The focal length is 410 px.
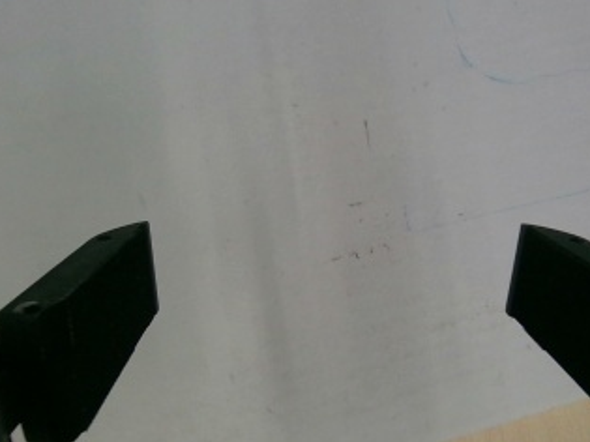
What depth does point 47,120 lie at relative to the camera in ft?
0.66

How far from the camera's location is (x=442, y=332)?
0.757 feet

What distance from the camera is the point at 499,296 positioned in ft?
0.77

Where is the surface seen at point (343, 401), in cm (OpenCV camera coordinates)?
(2.7, 9.9, 22.3)

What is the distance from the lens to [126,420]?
20.7 cm

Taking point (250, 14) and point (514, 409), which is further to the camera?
point (514, 409)

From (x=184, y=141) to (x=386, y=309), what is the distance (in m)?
0.14

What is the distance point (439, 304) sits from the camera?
0.23m

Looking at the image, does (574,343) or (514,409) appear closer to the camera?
(574,343)

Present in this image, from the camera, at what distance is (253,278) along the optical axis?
0.22 meters

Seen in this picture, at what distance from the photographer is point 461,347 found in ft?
0.76

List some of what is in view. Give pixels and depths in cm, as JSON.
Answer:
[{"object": "marked white sheet", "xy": [319, 182], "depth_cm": 22.0}]

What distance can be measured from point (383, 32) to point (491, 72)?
68mm

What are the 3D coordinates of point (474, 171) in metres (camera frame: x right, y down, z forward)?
(0.103, -0.028, 0.233)

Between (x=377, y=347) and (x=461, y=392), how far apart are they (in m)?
0.06

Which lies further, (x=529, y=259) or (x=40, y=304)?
(x=529, y=259)

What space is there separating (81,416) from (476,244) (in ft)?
0.71

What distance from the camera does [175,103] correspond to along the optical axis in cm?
20.9
